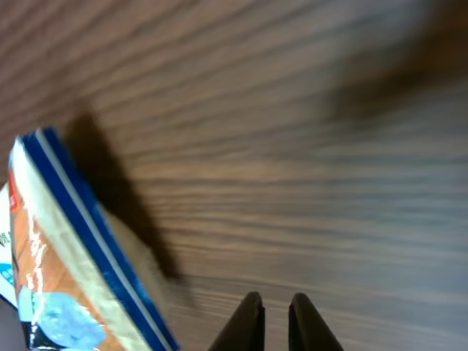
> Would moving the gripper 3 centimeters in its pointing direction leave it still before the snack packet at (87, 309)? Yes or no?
yes
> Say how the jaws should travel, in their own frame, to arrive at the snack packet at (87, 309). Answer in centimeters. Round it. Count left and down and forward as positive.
9, 5, 5
